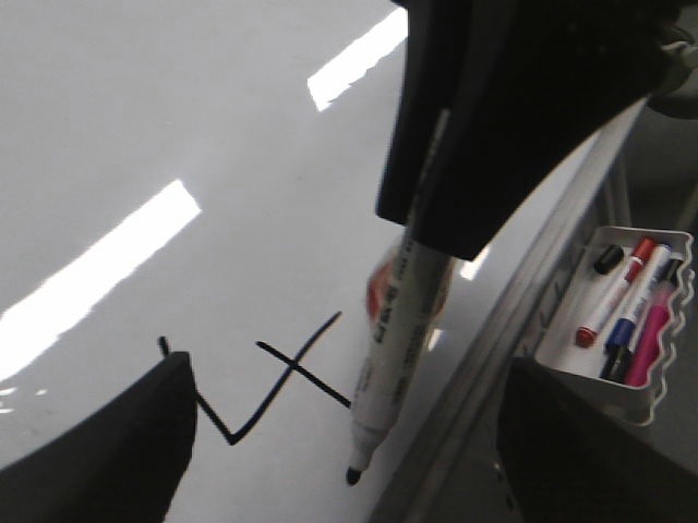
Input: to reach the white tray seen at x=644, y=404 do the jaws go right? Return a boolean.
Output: True
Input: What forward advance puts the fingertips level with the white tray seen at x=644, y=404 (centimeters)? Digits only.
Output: 23.5
